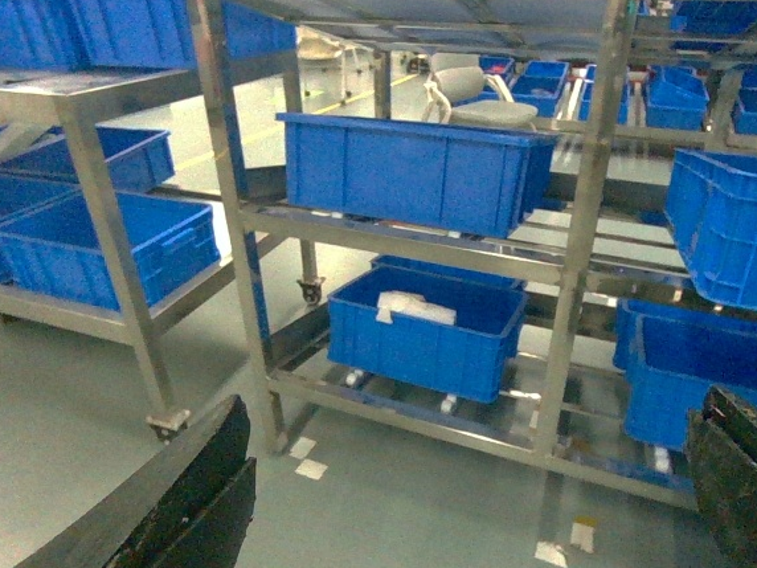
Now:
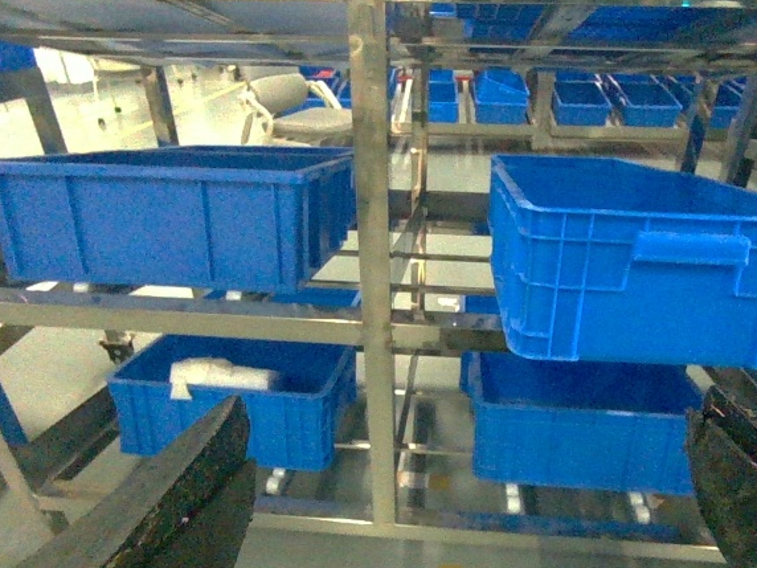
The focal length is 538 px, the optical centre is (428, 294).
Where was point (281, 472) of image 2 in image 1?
[453, 397]
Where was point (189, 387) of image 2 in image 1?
[392, 313]
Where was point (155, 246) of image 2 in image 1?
[400, 188]
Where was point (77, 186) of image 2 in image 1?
[351, 135]
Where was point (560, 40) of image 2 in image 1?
out of view
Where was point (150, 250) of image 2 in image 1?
[395, 191]
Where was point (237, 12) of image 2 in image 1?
[503, 5]
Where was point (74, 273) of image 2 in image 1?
[336, 203]
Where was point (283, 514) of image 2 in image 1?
[456, 429]
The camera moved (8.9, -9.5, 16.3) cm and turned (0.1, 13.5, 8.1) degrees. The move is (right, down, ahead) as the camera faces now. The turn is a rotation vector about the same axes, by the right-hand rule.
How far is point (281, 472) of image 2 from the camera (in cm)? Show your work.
Match in image 1: (453, 397)
Lens distortion: small
Corrected for the turn = (453, 397) rotated by (-0.1, -13.5, -8.1) degrees = (340, 404)
Disparity in y = 404 - 472 = -68 px
Pixels from centre = 404 - 294 = 110 px
Depth = (focal length * move down - pixels from centre * move ahead) / disparity = (538 * (-9.5) - 110 * 16.3) / (-68) = (-5111 - 1793) / (-68) = -6904 / (-68) = 101.5 cm
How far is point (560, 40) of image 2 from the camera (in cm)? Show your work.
Match in image 1: out of view, so can't triangulate
Depth by eye ≈ 76.0 cm
